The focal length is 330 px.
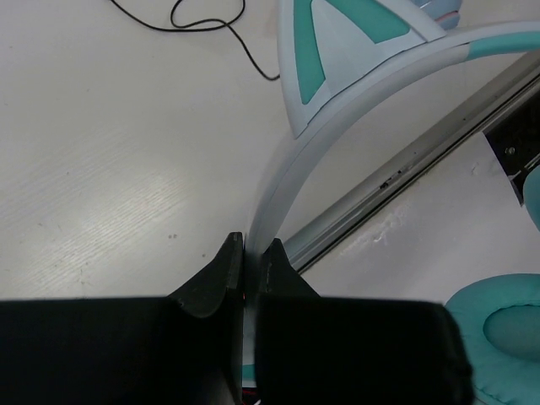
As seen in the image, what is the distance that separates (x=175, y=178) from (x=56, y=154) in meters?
0.122

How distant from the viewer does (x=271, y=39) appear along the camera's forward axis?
39.4 cm

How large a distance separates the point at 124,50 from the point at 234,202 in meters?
0.204

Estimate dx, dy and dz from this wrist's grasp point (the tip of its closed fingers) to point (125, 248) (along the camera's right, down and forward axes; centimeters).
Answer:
(-14.9, 2.9, 20.5)

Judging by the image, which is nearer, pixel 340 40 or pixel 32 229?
pixel 340 40

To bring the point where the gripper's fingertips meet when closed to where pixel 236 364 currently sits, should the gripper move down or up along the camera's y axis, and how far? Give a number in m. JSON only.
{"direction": "down", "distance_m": 0.024}

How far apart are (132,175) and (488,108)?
0.487 metres

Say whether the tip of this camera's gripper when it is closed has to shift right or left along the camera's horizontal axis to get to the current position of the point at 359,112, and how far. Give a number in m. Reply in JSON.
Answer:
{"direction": "right", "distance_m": 0.034}

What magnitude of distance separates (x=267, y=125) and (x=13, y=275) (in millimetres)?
310

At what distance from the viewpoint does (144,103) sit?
360 millimetres

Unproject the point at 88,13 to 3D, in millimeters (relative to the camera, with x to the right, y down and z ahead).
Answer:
(-193, -204, 348)

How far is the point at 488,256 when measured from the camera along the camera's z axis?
1.496 feet

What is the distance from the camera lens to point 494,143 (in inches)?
18.04

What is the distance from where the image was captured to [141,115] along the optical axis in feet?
1.178

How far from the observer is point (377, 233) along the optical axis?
419mm

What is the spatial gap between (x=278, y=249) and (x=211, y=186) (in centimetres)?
26.7

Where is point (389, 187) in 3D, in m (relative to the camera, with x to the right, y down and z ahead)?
(0.156, -0.023, 0.432)

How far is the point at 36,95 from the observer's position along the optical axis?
0.336 metres

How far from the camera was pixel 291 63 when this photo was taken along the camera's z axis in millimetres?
100

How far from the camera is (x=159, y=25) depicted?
1.196ft

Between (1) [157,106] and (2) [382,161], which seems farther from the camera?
(2) [382,161]

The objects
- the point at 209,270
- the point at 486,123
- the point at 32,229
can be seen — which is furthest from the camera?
the point at 486,123

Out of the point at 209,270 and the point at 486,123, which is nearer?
the point at 209,270

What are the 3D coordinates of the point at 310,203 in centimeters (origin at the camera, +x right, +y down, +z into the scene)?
(5.0, -0.2, 40.4)

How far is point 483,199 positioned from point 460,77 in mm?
173

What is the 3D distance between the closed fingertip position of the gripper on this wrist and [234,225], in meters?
0.235

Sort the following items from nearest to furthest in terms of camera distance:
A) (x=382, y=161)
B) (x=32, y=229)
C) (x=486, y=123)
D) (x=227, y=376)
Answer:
(x=227, y=376) < (x=32, y=229) < (x=382, y=161) < (x=486, y=123)
